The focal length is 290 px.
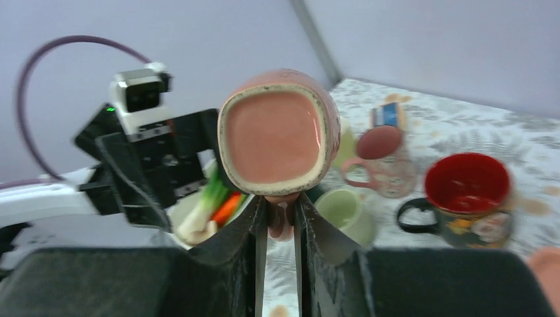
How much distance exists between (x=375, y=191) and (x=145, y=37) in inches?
25.84

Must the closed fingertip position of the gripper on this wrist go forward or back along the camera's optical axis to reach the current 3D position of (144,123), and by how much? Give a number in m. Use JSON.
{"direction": "forward", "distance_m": 0.173}

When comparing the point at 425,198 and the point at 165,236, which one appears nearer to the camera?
the point at 425,198

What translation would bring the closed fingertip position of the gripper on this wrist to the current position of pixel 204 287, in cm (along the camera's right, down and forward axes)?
(-1.1, 0.0, -10.8)

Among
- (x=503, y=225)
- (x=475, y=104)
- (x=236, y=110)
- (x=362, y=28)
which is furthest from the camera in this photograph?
(x=362, y=28)

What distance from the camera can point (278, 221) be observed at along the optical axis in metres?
0.132

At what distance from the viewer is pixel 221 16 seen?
76.3 cm

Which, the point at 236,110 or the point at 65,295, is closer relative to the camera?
the point at 65,295

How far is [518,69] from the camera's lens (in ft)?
1.599

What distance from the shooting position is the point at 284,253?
0.595 metres

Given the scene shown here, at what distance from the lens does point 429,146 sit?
59.1cm

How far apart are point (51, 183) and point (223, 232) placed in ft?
1.493

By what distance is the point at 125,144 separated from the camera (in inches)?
11.55

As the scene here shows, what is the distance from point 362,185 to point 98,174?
44.9cm

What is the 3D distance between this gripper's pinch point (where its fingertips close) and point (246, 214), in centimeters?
4.5

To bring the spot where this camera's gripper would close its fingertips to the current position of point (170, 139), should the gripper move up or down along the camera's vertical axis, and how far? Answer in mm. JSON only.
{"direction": "up", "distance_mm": 45}

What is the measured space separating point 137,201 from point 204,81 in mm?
581

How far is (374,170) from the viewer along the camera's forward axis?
502 millimetres

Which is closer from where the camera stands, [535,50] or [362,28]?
[535,50]

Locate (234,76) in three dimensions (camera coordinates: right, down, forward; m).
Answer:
(-0.143, -0.250, 0.841)

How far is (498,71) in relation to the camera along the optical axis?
0.520m

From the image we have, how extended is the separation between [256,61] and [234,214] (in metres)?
0.459

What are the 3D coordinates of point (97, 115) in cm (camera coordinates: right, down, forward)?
(-23.1, -5.8, 35.3)

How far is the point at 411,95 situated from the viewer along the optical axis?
728 millimetres

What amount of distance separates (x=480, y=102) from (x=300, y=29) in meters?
0.538

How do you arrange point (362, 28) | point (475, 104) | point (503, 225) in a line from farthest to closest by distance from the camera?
point (362, 28) > point (475, 104) > point (503, 225)

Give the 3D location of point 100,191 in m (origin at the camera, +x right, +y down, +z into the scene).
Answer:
(-0.257, 0.042, 0.398)
